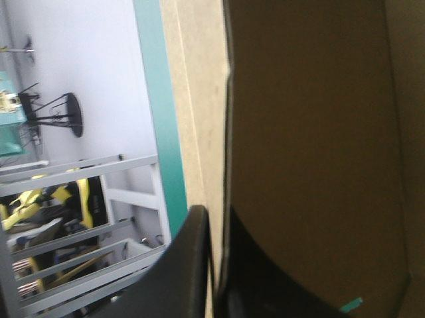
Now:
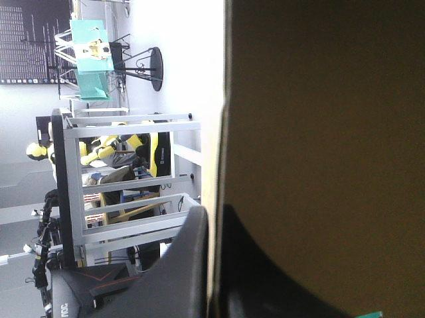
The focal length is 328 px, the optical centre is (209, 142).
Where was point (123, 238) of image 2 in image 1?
[66, 302]
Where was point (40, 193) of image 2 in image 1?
out of view
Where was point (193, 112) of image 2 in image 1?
[123, 152]
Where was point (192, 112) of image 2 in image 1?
[122, 152]
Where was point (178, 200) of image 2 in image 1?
[122, 247]
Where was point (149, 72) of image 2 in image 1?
[66, 119]
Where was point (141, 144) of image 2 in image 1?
[69, 195]
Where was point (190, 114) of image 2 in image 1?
[119, 155]
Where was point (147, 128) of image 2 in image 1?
[75, 175]
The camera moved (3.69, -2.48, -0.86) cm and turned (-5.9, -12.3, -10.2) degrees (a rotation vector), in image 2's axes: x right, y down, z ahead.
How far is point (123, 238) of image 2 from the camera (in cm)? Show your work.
In image 1: (66, 302)
Lens distortion: small
With the camera's turn undone = (66, 302) rotated by (5.9, 12.3, 10.2) degrees = (127, 234)
Disparity in x = 127 − 123 = 4 px, too small to triangulate
Estimated depth ≈ 198.1 cm
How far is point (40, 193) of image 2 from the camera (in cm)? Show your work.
In image 1: out of view, so can't triangulate
Estimated depth ≈ 437.5 cm
